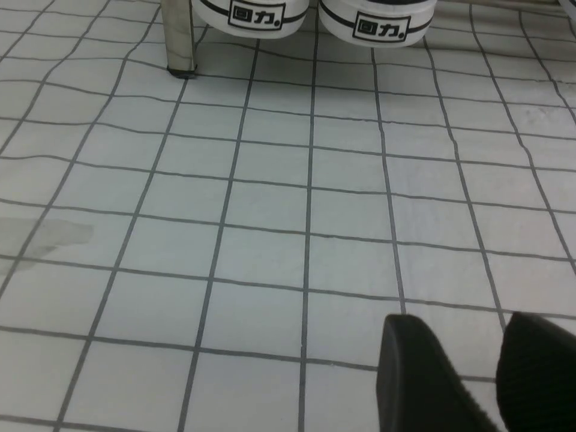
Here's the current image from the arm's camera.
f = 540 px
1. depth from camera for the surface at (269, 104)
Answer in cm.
About 38.9 cm.
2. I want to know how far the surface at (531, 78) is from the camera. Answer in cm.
About 44.7 cm.
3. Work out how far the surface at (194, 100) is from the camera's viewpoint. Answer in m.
About 0.385 m.
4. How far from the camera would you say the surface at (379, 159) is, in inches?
About 14.0 in.
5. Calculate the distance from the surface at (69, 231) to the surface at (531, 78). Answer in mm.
About 369 mm.
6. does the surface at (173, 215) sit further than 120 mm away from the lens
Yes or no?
Yes.
